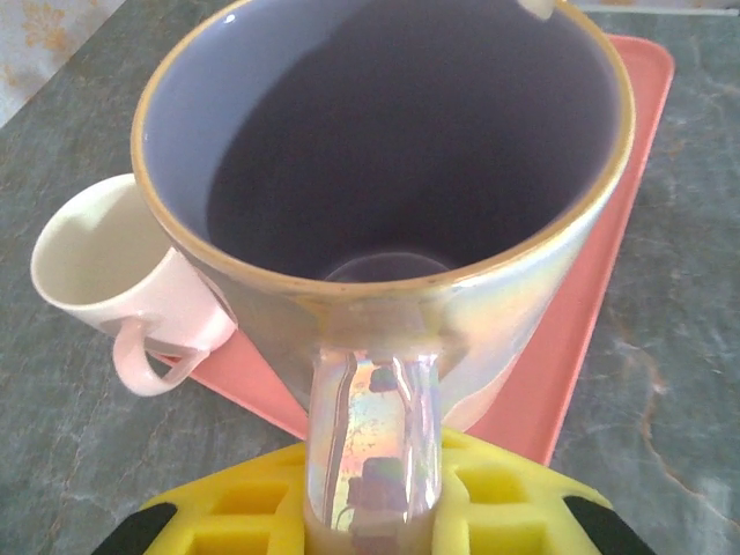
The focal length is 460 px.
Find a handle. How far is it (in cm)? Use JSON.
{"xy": [374, 480], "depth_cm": 5.9}
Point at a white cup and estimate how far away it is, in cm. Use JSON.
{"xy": [106, 266], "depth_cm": 24.8}
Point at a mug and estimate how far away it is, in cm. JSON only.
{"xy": [389, 174], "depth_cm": 14.7}
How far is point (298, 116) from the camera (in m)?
0.123
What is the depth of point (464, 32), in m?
0.104
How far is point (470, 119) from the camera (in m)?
0.121
